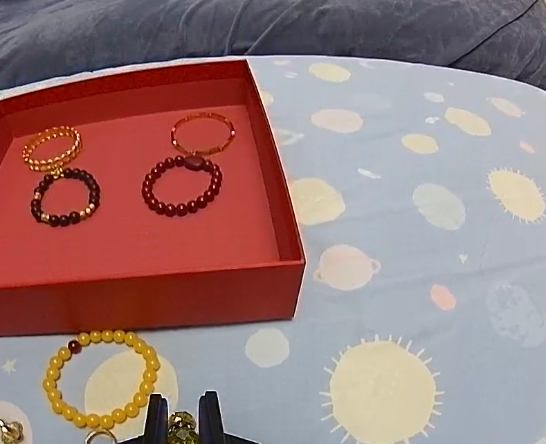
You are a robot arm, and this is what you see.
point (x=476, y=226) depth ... 31 centimetres.
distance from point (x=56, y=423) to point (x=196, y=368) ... 8 centimetres.
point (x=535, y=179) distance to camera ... 36 centimetres.
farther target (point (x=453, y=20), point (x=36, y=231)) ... Point (x=453, y=20).
